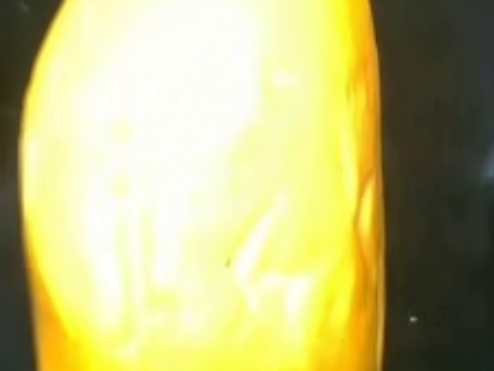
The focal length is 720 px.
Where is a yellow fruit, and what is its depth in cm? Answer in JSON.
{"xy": [203, 203], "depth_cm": 9.5}
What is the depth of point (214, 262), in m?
0.095
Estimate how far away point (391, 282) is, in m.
0.139
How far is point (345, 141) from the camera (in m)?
0.099
